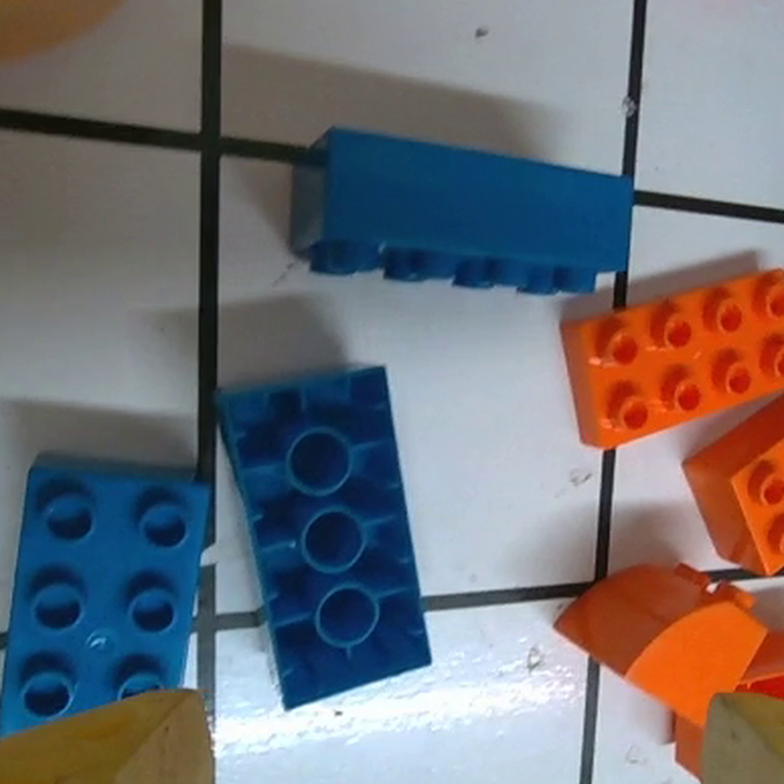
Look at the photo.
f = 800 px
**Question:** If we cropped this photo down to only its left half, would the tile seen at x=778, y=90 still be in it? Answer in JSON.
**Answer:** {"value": "no"}

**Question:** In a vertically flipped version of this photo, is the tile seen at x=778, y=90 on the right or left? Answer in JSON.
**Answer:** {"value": "right"}

